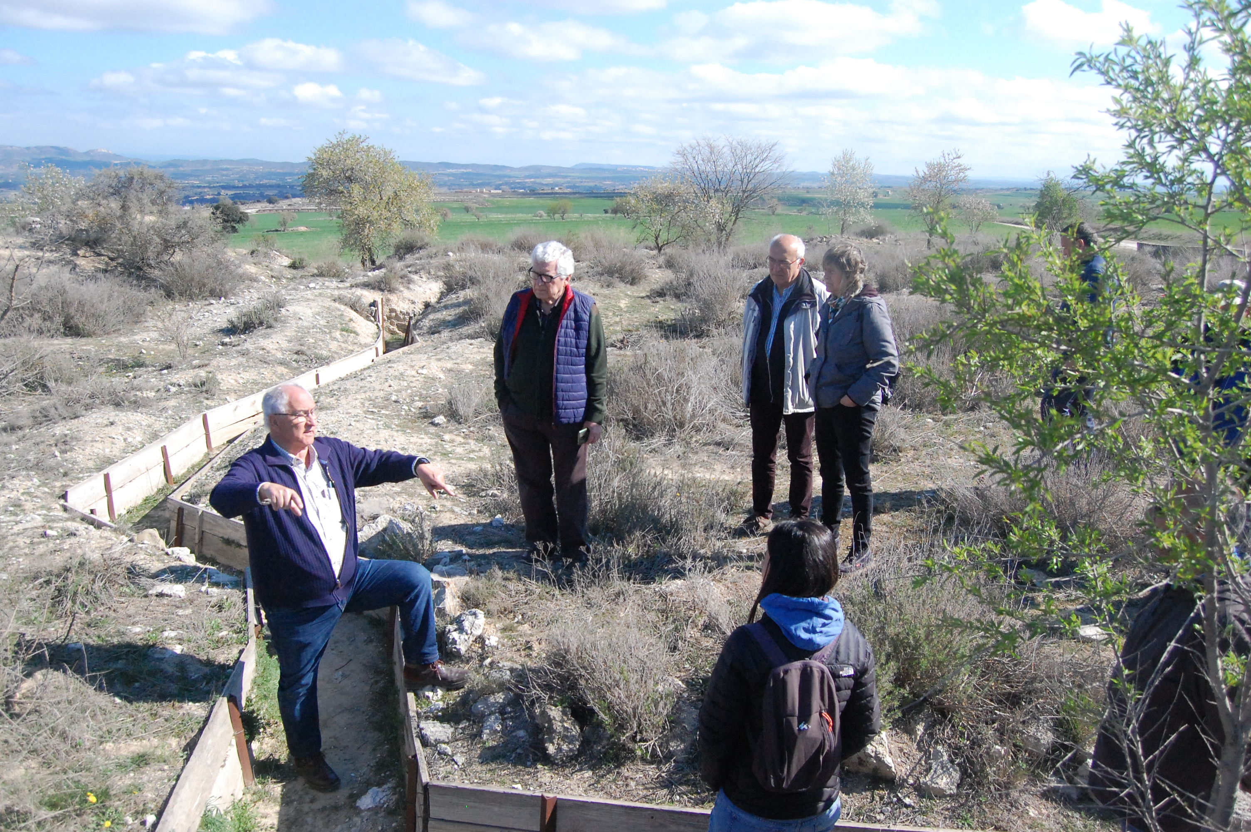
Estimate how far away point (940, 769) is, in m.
2.945
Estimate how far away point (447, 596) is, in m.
4.184
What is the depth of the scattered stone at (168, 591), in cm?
450.8
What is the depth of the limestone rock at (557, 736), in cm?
323.6
